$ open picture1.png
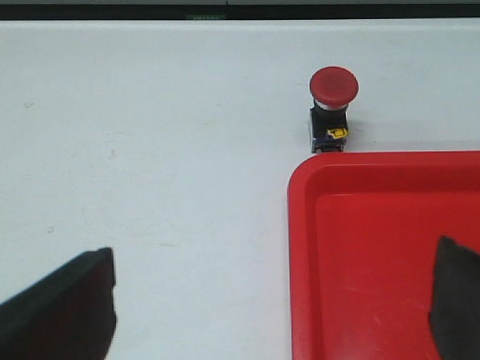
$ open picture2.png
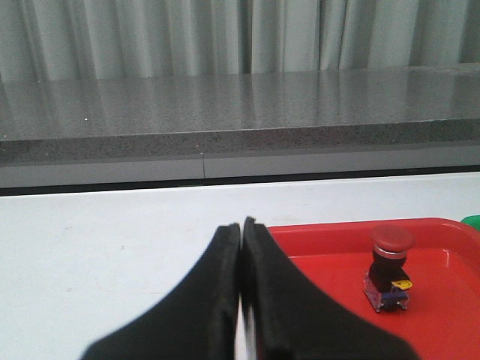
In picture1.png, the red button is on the right.
